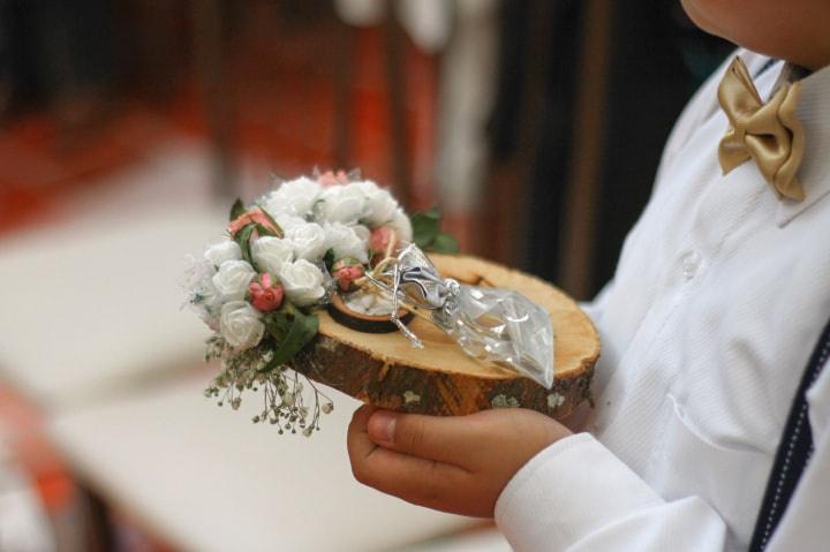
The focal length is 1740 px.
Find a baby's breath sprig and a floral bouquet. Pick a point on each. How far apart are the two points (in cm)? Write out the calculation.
Baby's breath sprig: at (271, 386), depth ≈ 102.6 cm
Floral bouquet: at (297, 282), depth ≈ 100.8 cm
Difference in the image plane ≈ 6.3 cm
Depth difference = 102.6 - 100.8 = 1.8 cm
Straight-line distance = √(difference in the image plane² + depth difference²) = √(6.3² + 1.8²) = 6.6 cm
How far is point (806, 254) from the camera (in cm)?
93.9
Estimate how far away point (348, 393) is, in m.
1.005
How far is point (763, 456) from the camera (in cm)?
94.7
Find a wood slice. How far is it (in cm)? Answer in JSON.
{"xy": [449, 363], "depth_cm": 100.2}
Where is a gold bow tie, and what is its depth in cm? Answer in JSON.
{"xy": [762, 130], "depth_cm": 98.5}
